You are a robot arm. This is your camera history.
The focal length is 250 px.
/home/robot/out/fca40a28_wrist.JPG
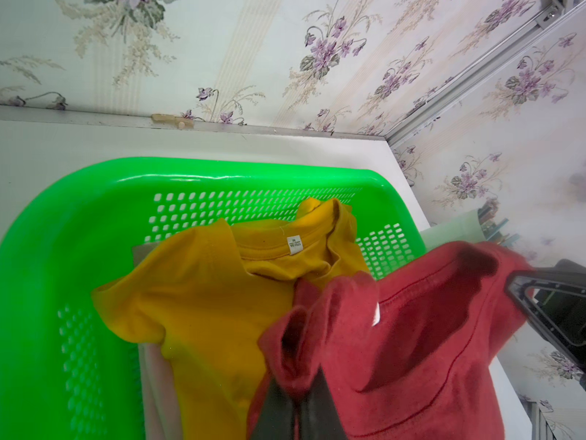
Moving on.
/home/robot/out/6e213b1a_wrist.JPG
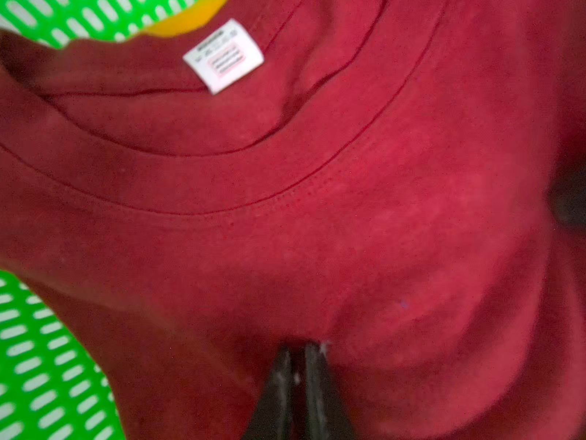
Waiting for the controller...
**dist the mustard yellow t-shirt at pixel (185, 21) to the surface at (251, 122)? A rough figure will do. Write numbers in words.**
Two inches.

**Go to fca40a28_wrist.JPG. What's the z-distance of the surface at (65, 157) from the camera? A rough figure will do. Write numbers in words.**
Eight inches.

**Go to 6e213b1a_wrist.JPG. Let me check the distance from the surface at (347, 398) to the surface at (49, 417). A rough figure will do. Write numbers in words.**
Four inches.

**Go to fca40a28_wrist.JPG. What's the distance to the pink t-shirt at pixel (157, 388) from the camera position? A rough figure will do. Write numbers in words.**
Six inches.

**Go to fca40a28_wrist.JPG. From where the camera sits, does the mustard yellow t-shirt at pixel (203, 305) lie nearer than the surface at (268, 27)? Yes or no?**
Yes.

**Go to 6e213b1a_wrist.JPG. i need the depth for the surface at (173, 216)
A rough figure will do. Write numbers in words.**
Four inches.

